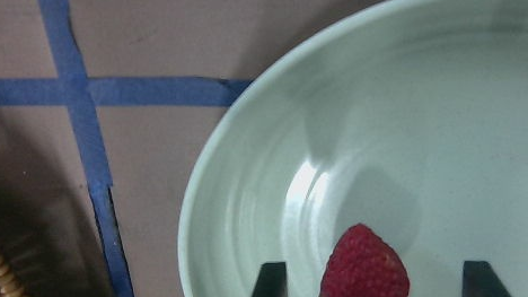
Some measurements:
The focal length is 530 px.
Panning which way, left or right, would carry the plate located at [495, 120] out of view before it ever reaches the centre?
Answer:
left
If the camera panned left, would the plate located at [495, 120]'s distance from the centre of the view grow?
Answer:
yes
